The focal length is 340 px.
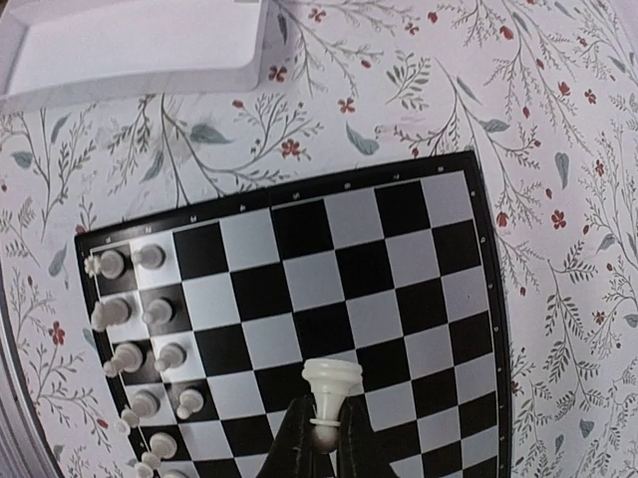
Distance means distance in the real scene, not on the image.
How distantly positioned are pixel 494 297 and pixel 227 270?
0.176 meters

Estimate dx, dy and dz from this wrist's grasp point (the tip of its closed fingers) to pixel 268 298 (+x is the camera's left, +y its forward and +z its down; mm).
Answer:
(33, 106, -16)

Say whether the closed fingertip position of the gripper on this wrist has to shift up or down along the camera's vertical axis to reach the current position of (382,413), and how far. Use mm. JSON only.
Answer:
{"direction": "down", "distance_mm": 64}

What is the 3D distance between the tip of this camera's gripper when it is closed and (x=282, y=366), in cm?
11.2

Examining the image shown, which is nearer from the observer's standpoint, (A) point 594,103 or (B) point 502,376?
(B) point 502,376

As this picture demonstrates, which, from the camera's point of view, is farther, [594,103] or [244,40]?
[594,103]

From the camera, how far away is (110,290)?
19.3 cm

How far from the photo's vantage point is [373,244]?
205mm

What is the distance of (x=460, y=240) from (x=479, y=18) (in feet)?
0.668

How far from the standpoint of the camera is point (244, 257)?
20.0cm

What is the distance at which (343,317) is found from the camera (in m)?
0.202

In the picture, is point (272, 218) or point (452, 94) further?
point (452, 94)

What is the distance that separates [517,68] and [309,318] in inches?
10.46

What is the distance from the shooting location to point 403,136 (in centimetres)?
22.6

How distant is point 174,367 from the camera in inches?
7.61

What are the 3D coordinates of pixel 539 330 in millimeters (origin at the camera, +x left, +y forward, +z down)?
(-177, 228, 75)

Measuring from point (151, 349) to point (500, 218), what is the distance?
26.1 centimetres

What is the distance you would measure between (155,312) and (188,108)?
14.1 cm

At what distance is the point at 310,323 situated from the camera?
201mm

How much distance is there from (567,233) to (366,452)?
10.40 inches

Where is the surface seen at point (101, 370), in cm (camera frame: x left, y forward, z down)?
(16.5, 20.6, 10.1)

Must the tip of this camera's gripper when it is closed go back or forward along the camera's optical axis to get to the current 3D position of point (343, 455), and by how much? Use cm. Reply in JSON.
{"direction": "back", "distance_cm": 2.8}

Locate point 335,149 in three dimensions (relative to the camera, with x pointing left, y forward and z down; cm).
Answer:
(-1.0, 22.2, -5.8)

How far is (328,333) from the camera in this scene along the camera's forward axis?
0.660ft

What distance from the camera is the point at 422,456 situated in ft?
0.663
